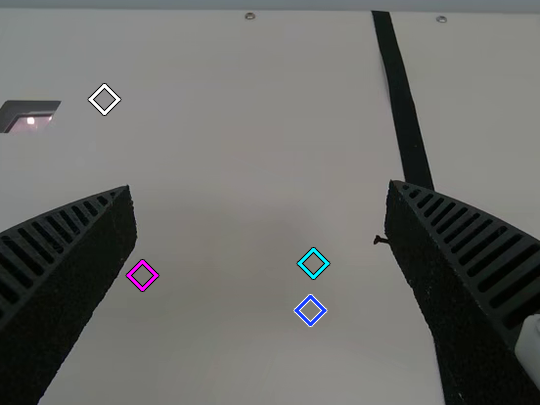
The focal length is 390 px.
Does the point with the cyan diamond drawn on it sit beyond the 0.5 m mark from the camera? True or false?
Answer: false
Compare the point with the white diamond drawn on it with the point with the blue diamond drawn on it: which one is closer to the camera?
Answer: point with the blue diamond drawn on it
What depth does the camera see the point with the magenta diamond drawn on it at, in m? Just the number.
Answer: 0.30
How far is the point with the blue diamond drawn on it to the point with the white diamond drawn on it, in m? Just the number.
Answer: 0.32
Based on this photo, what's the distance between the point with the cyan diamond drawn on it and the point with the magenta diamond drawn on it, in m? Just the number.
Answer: 0.13
